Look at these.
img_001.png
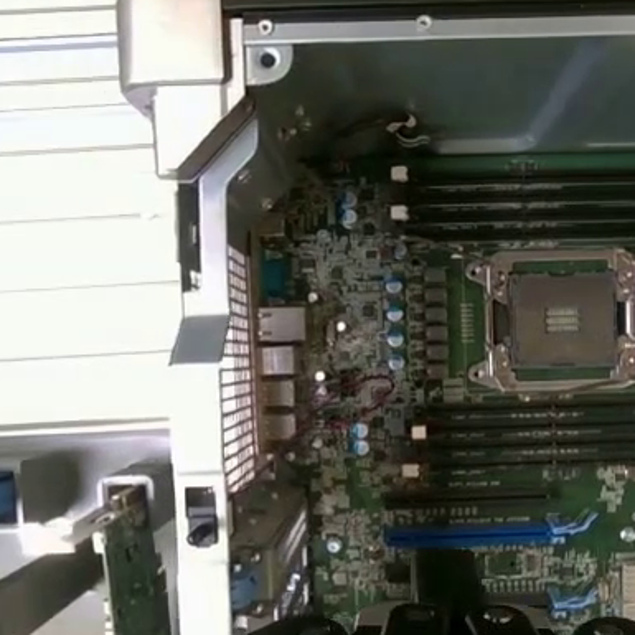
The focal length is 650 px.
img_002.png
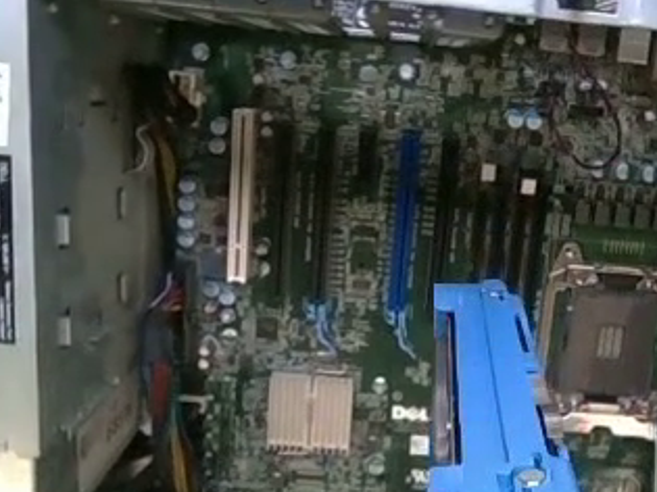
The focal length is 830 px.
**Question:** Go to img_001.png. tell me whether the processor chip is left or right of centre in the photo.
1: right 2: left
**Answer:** 1

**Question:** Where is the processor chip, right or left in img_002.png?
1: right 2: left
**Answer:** 1

